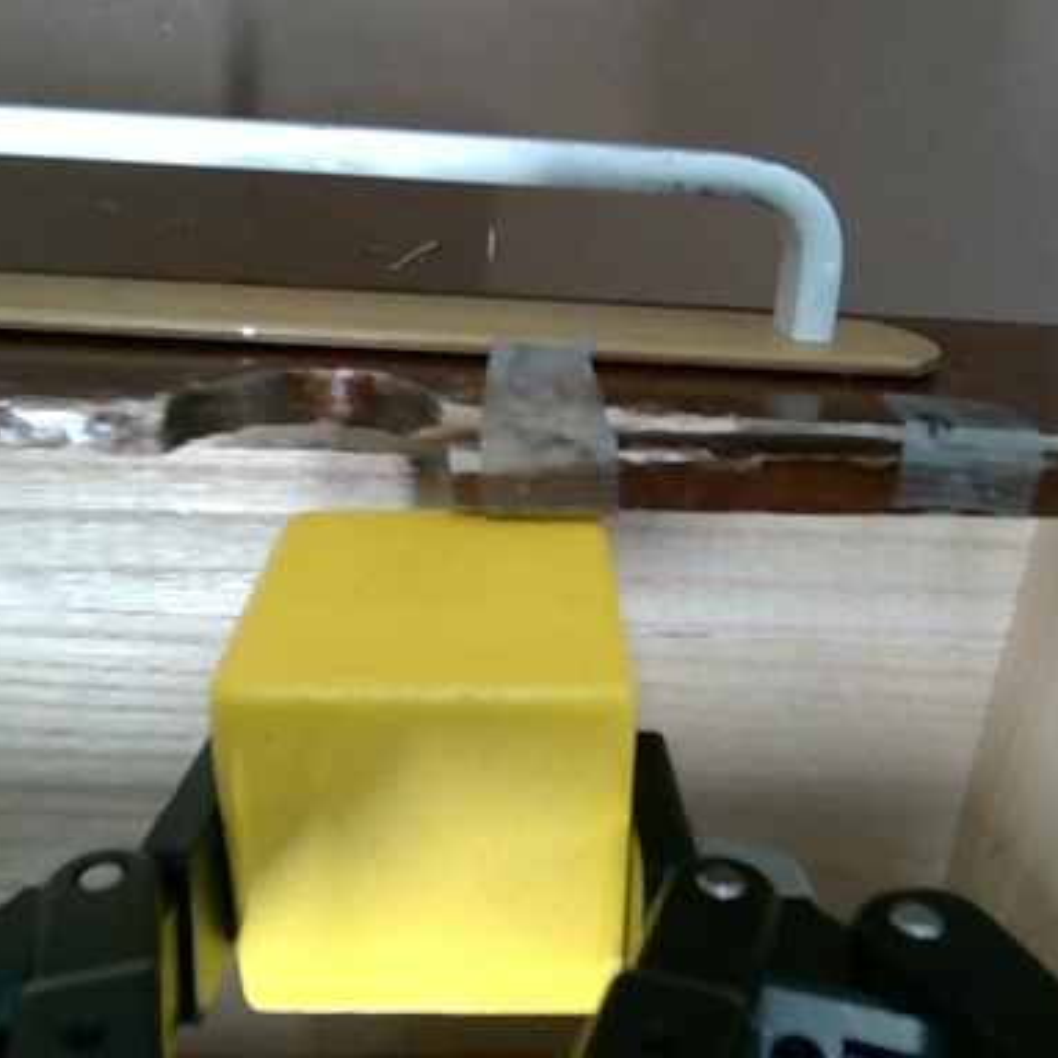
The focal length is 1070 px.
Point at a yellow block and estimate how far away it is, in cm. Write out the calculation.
Location: (421, 758)
Endpoints: (214, 765), (633, 765)
Span in the image = 633 - 214 = 419 px
True span: about 5.1 cm
Distance = focal length * true span / span in the image = 1070 * 5.1 / 419 = 13.0 cm
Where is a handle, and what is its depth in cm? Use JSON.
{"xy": [332, 158], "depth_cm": 17.7}
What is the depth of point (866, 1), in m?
0.310
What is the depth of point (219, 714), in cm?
12.8
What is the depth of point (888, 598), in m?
0.242
